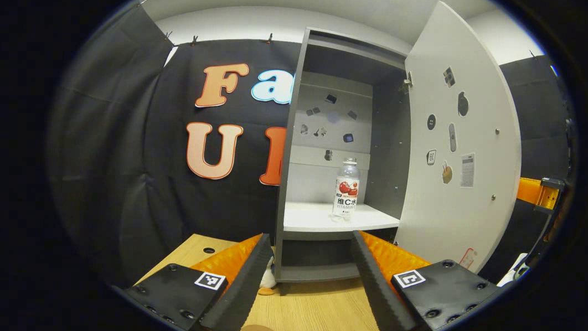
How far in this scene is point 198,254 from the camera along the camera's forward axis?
612 millimetres

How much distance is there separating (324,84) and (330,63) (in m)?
0.16

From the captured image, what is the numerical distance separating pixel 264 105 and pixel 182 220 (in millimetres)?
871

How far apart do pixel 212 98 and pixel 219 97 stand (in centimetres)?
4.2

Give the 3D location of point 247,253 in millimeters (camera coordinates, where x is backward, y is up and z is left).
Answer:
(-114, -74, 35)

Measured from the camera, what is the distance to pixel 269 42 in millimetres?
855

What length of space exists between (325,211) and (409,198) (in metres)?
0.28

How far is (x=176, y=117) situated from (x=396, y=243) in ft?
3.84

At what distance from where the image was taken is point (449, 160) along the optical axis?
27.9 cm

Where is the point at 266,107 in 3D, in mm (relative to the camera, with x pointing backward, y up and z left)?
(-845, 329, 143)

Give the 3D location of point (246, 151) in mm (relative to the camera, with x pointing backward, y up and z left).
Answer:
(-829, 72, 231)

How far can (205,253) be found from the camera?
0.64 meters

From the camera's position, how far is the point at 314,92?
0.70 meters

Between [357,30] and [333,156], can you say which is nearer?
[333,156]

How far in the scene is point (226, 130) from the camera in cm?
81.7

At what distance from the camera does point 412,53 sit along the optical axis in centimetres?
36.9

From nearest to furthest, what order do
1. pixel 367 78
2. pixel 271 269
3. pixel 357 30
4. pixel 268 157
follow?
pixel 271 269, pixel 367 78, pixel 268 157, pixel 357 30

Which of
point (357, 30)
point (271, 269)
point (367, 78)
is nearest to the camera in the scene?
point (271, 269)

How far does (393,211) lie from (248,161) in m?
0.66

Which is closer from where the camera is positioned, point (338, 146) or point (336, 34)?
point (336, 34)

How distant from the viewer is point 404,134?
472 mm

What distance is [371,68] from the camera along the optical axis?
50.1 cm

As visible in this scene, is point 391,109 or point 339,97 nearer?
point 391,109
